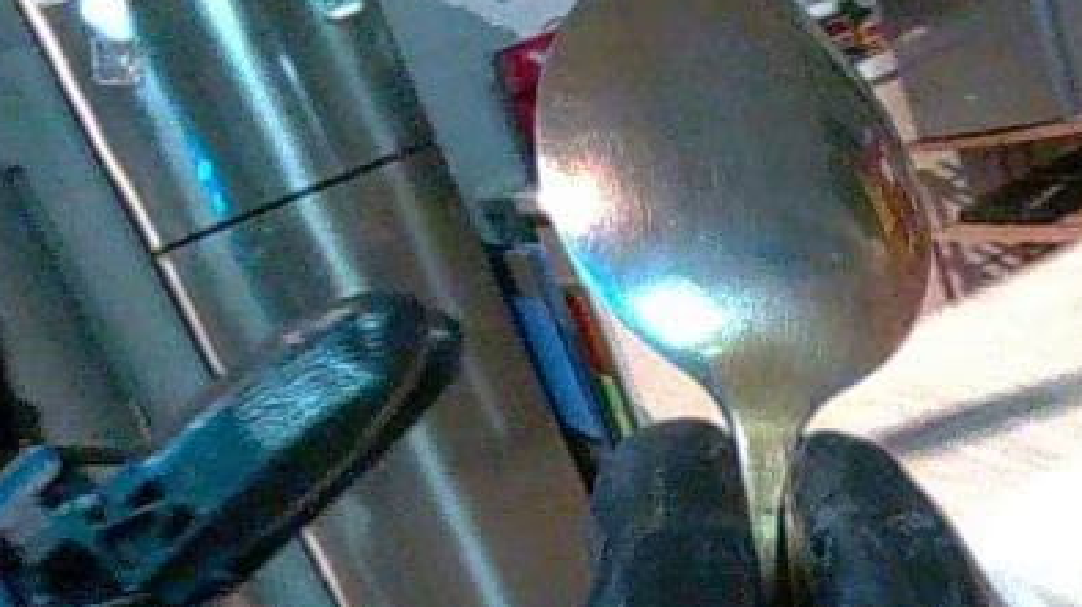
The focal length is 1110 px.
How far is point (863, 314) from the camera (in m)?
0.110
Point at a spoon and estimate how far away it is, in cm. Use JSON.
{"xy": [729, 196], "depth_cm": 11.4}
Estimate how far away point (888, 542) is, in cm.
7.4
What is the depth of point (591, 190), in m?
0.115
